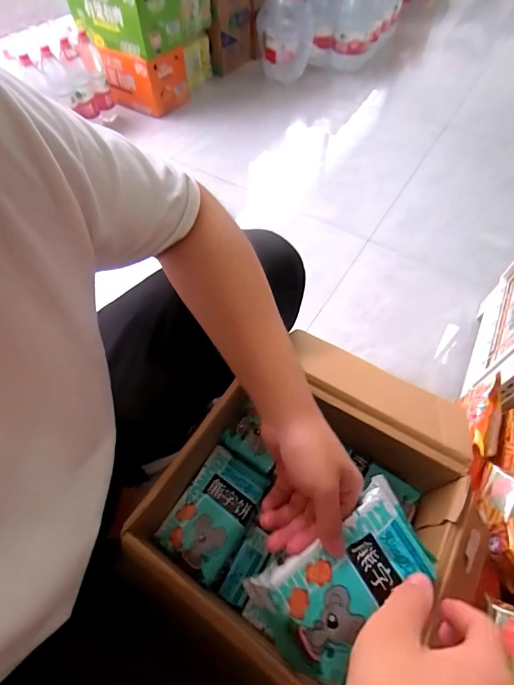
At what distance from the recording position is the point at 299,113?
188.6cm

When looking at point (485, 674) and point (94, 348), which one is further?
point (94, 348)

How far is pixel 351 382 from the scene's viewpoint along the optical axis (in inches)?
18.89

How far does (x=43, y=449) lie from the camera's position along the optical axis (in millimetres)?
297

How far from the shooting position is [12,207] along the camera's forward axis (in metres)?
0.21

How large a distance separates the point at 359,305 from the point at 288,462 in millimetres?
699

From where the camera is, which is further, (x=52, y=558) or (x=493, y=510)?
(x=493, y=510)

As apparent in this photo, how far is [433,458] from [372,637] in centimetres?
23.8

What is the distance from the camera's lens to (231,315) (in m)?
0.39

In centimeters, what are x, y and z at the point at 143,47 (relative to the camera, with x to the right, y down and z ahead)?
(-40.4, -105.8, 119.9)

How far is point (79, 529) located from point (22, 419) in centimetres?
12.8

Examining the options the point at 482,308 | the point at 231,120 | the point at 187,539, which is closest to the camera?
the point at 187,539

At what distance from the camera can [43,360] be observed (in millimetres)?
274

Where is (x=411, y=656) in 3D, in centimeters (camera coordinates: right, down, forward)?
(8.4, 16.9, 23.1)

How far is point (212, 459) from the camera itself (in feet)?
1.76

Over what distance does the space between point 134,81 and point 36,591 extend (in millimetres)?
1569

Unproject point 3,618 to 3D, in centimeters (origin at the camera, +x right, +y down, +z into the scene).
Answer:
(-17.3, 18.5, 27.8)

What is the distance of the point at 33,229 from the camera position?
228 millimetres

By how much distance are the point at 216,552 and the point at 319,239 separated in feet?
2.91

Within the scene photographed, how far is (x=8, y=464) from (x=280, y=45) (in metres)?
1.67

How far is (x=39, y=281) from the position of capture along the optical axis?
0.25 metres

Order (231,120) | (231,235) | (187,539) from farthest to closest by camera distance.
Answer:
(231,120)
(187,539)
(231,235)
